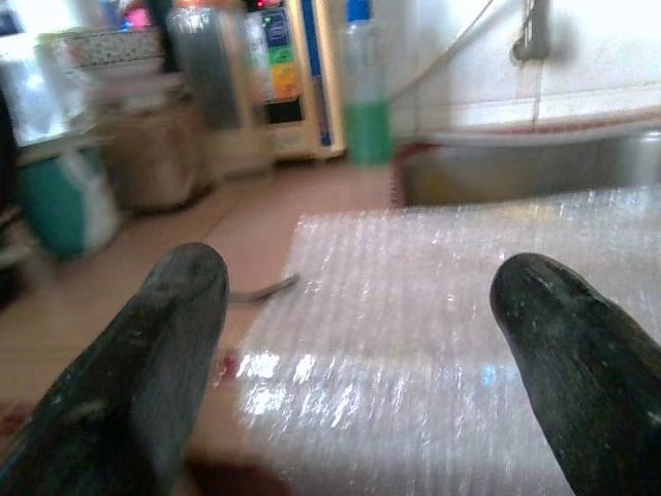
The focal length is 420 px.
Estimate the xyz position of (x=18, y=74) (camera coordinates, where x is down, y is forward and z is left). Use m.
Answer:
(-0.194, 0.461, 0.349)

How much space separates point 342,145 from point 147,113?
0.244 m

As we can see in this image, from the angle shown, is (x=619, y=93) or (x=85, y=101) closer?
(x=85, y=101)

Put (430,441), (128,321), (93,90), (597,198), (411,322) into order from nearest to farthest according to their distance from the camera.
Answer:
(128,321) < (430,441) < (411,322) < (597,198) < (93,90)

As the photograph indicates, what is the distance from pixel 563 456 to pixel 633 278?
20.5 centimetres

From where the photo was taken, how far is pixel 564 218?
308 millimetres

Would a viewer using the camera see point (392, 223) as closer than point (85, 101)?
Yes

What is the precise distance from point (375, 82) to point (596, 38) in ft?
1.218

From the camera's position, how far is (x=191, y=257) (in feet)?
0.305

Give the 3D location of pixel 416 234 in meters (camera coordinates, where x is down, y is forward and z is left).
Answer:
(-0.012, 0.320, -0.063)

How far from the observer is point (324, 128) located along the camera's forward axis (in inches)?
22.02

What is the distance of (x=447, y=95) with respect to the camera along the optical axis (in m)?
0.684

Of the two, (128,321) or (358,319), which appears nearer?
(128,321)

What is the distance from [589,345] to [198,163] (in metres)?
0.503

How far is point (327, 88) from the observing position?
0.537 m

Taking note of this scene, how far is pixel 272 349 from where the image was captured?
0.756 feet

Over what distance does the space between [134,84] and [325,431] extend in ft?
1.350

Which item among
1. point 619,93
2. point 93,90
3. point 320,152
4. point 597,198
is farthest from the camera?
point 619,93

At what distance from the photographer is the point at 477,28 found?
25.01 inches

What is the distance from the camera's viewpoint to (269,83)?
21.33 inches

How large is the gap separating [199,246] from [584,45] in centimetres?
73.7

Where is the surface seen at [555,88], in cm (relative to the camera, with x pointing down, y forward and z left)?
(-25.5, 65.9, -35.1)

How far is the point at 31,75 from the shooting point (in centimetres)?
46.0
